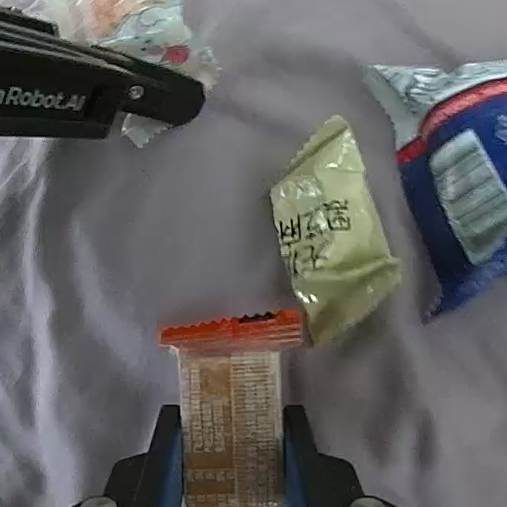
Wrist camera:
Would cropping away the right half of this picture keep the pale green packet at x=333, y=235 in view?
No
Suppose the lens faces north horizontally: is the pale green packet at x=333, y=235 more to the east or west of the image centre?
East
